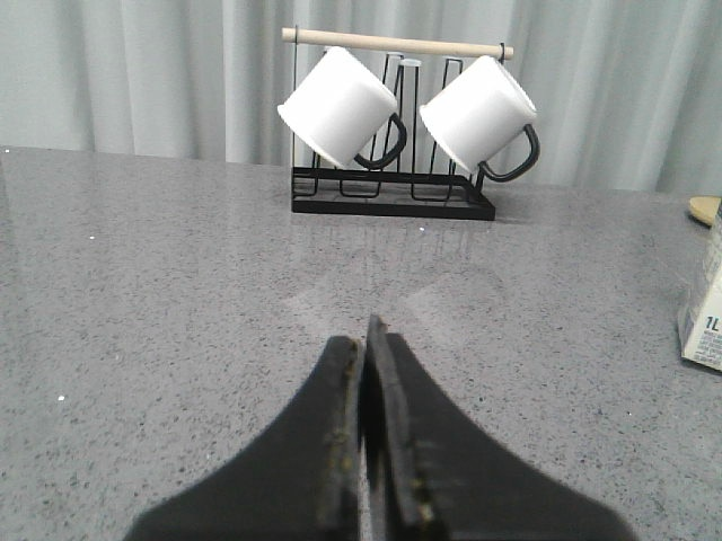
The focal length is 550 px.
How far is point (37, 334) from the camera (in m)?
0.353
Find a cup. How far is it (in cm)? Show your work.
Pixel: (340, 106)
Edges: (304, 77), (395, 157)
Size in pixels = √((395 - 304)² + (157 - 77)²) = 121 px
Actual size ≈ 12.4 cm
Depth = focal length × actual size / size in pixels = 550 × 12.4 / 121 = 56.4 cm
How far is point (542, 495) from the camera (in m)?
0.062
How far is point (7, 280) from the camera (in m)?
0.413
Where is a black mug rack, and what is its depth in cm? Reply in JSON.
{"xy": [420, 192], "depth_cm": 68.9}
